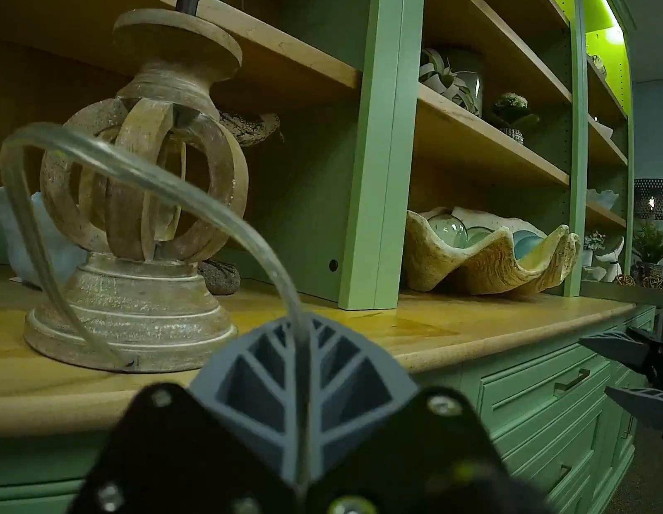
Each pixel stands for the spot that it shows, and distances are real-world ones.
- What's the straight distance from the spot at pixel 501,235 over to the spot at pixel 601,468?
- 104.0cm.
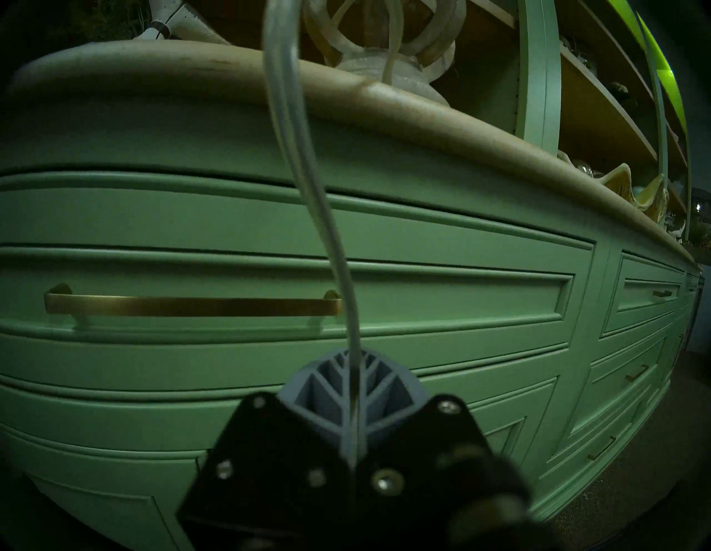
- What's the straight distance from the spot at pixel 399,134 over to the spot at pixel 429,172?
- 3.7cm.
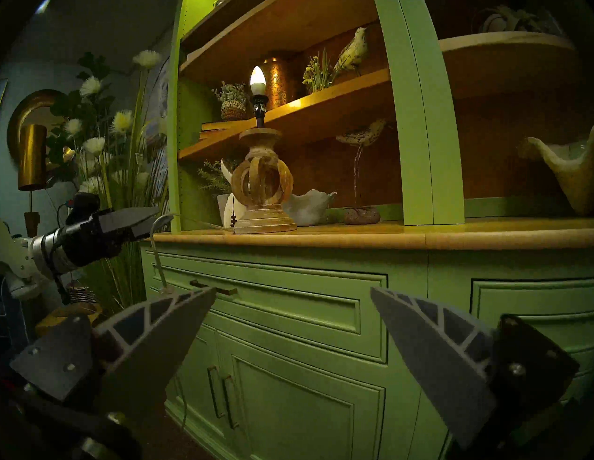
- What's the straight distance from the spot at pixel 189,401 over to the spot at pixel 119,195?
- 98.3cm.
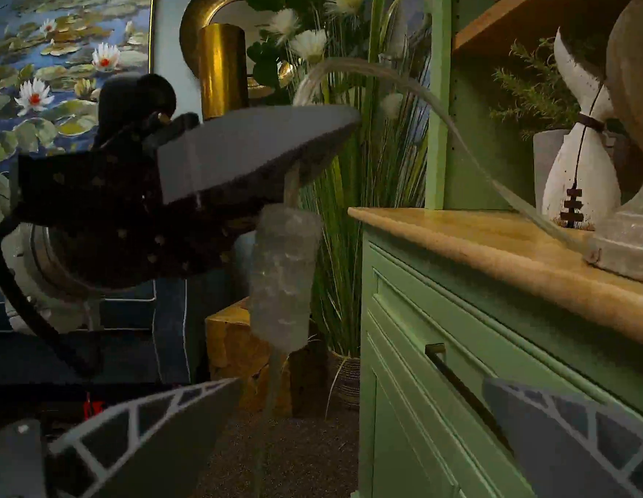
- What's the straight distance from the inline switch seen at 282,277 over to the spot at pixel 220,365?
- 133.3cm.
